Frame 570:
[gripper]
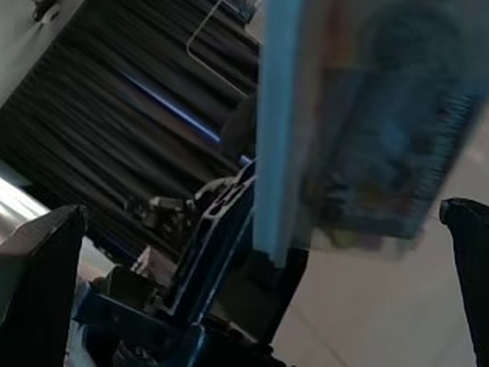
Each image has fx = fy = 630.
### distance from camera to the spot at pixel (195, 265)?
7.3 inches

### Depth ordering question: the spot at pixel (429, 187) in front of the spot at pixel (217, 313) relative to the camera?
yes

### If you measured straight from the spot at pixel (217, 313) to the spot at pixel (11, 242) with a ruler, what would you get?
4.2 inches

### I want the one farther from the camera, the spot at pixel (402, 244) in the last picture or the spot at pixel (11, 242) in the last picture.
the spot at pixel (402, 244) in the last picture

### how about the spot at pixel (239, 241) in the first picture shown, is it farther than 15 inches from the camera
no

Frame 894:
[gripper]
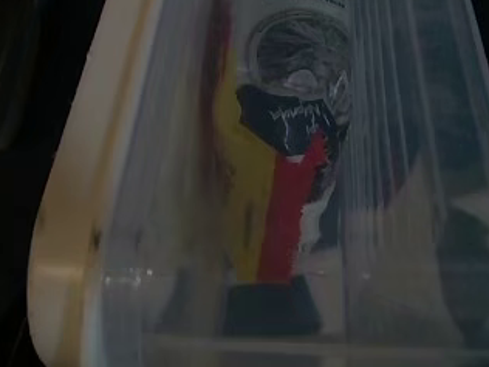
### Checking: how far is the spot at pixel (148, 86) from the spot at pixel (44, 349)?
1.4 inches

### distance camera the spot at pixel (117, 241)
2.7 inches

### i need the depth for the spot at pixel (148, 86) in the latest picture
3.2 inches

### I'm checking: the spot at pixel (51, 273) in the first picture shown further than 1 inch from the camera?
yes

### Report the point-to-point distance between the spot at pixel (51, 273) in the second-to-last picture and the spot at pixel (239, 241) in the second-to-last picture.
3.9 inches

